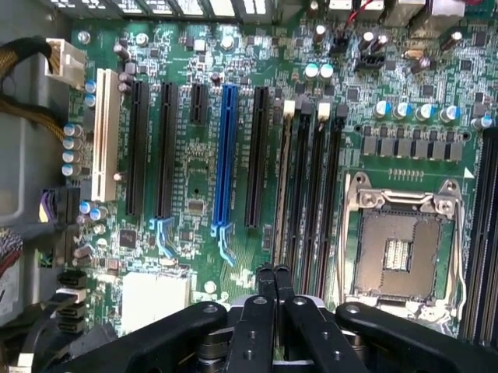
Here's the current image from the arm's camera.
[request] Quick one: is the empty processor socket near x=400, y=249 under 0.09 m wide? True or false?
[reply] True
